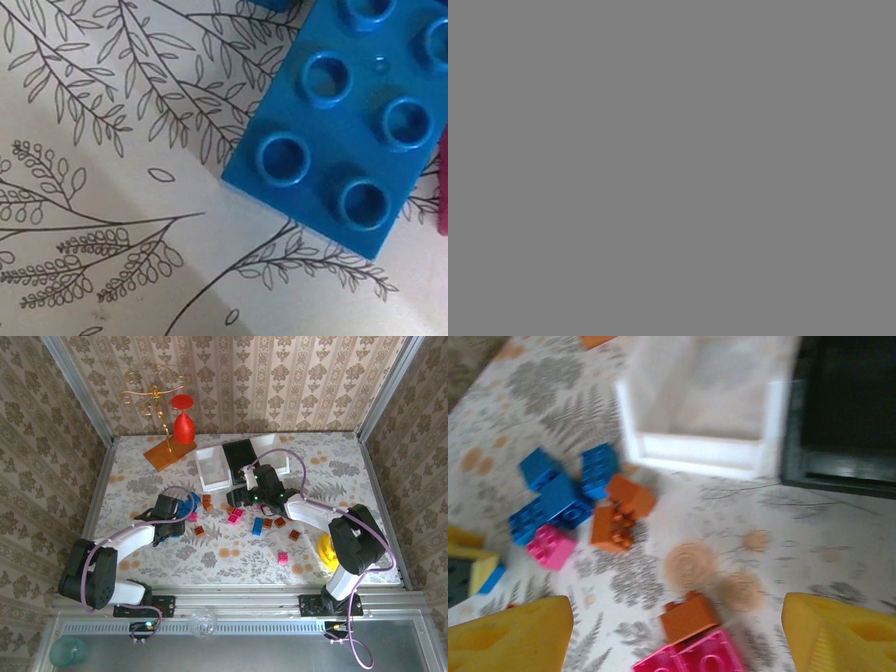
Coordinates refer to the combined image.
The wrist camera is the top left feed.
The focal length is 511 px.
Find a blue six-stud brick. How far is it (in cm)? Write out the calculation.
Position in the image: (351, 102)
Edges: (284, 64), (435, 147)
Size in pixels = √((435 - 284)² + (147 - 64)²) = 172 px
True size ≈ 3.1 cm
Distance = focal length · true size / size in pixels = 511 · 3.1 / 172 = 9.2 cm
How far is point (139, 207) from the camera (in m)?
0.108
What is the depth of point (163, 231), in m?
0.109
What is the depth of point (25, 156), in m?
0.107
